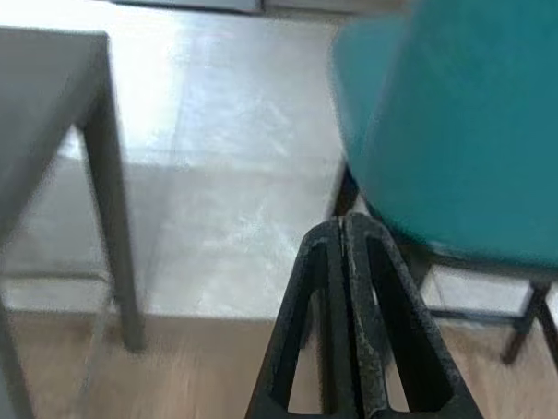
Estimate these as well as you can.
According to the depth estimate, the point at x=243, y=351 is 3.5 ft from the camera.
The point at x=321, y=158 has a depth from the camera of 5.4 ft.
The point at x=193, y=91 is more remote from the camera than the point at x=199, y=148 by 0.9 ft.
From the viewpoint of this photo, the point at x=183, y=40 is 7.4 ft away.
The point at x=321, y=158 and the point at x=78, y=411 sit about 3.1 ft from each other.
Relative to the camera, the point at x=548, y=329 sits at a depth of 3.0 ft.
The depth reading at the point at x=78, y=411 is 3.1 ft.
